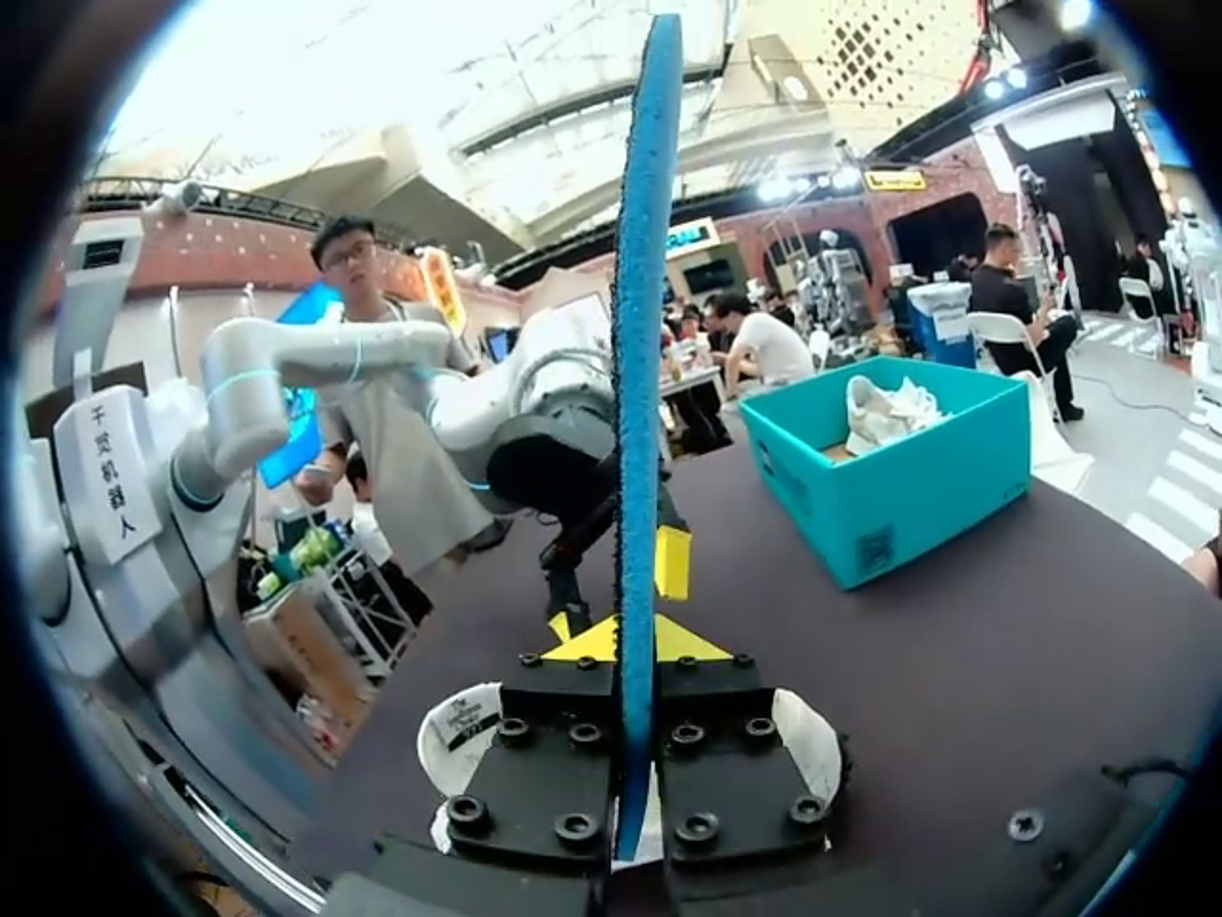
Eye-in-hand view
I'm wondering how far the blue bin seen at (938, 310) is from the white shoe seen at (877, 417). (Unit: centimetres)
264 cm
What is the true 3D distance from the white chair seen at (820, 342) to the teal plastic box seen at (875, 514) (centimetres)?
220 cm
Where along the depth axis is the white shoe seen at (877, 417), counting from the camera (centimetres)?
50 cm
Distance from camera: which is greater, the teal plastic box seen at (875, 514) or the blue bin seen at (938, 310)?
the blue bin
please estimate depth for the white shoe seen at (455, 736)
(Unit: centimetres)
15 cm
